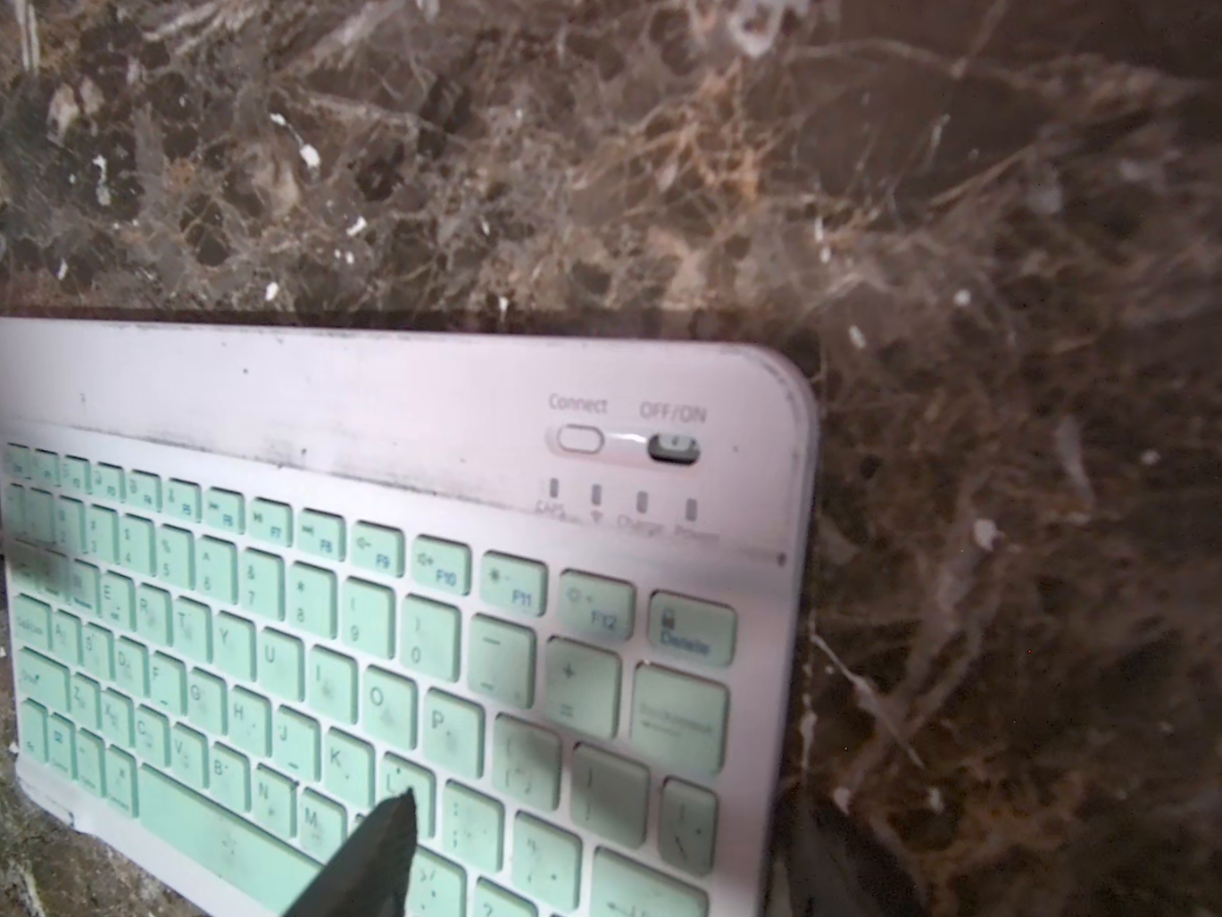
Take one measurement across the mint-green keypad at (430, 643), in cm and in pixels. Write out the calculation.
Real size ≈ 1.4 cm
Endpoints: (428, 675), (433, 601)
Size in pixels = √((433 − 428)² + (675 − 601)²) = 74 px
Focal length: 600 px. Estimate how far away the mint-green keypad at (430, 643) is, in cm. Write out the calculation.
Distance from the camera = focal length × real size ÷ size in pixels = 600 × 1.4 ÷ 74 = 11.4 cm
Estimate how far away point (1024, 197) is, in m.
0.076
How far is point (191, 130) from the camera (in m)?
0.142
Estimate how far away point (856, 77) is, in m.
0.082
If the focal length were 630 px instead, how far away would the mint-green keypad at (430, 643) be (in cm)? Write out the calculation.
Distance from the camera = focal length × real size ÷ size in pixels = 630 × 1.4 ÷ 74 = 11.9 cm
